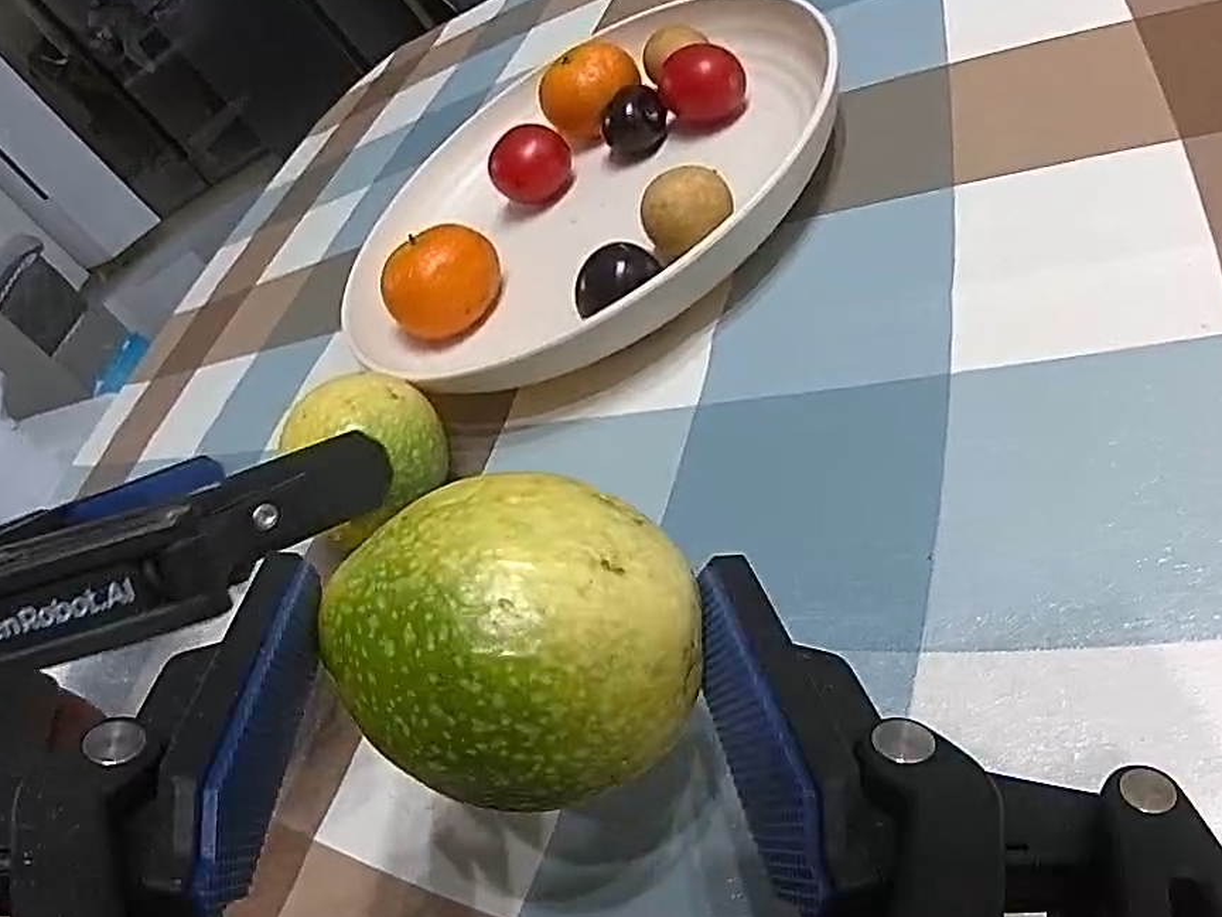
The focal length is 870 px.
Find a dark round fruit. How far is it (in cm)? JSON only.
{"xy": [617, 268], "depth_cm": 22.9}
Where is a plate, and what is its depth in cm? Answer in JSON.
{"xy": [444, 184], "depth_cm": 37.0}
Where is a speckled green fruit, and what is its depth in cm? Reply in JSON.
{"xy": [515, 631], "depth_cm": 9.9}
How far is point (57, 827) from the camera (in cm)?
6.1
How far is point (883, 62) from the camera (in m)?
0.27
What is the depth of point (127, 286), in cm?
319.3
